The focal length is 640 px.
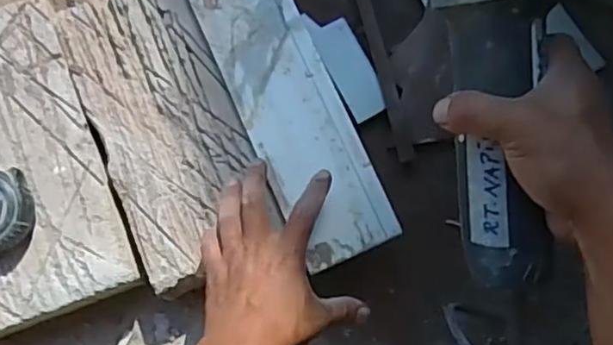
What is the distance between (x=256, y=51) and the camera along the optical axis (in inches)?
23.82

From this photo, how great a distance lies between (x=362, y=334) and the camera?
628 mm

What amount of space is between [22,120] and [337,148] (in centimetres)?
29.6

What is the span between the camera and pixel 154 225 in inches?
23.07

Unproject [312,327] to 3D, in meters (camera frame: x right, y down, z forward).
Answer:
(0.005, 0.120, 0.493)

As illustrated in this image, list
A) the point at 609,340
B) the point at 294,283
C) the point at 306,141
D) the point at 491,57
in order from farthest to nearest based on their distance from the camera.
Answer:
the point at 306,141 > the point at 294,283 > the point at 491,57 > the point at 609,340

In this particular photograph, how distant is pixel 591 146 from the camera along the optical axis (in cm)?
34.1

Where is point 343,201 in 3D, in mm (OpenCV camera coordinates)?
(33, 26, 575)

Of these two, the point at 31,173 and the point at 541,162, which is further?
the point at 31,173

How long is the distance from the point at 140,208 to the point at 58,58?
0.557ft

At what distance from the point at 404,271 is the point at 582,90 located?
31.0cm

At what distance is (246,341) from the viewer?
0.445m

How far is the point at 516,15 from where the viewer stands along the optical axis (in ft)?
1.221

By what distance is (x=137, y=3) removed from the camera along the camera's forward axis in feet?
2.054

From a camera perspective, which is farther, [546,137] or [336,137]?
[336,137]

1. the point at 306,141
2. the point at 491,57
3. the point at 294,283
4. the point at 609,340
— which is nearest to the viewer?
the point at 609,340

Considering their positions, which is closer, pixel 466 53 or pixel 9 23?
pixel 466 53

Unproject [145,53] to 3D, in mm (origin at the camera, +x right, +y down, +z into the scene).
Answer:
(-156, -115, 617)

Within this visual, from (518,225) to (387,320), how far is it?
0.274 metres

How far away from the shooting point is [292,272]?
1.644ft

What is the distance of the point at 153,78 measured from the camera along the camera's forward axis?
0.613m

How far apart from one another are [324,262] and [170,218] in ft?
0.484

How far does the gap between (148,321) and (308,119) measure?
10.12 inches
